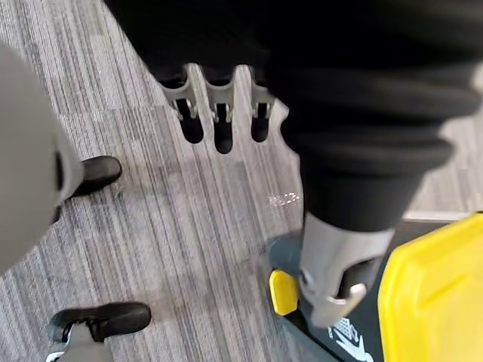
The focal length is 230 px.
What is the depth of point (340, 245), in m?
0.088
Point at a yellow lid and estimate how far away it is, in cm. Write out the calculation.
Location: (284, 290)
Edges: (281, 270), (287, 314)
Apparent span = √((287 - 281)² + (314 - 270)²) = 44 px
Actual span ≈ 12.2 cm
Distance = focal length × actual span / apparent span = 230 × 12.2 / 44 = 63.8 cm
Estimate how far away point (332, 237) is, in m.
0.087
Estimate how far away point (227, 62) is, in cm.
7.2
